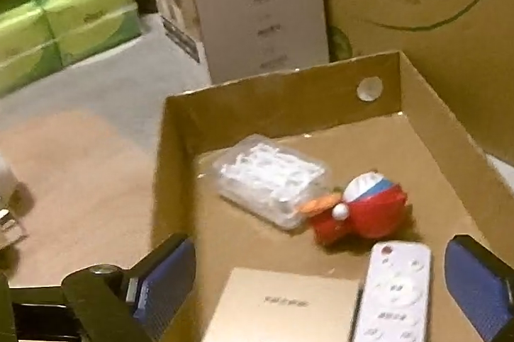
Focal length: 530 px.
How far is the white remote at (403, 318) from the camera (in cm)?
30.2
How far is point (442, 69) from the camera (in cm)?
42.8
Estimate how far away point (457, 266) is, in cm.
11.7
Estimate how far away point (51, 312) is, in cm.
7.9
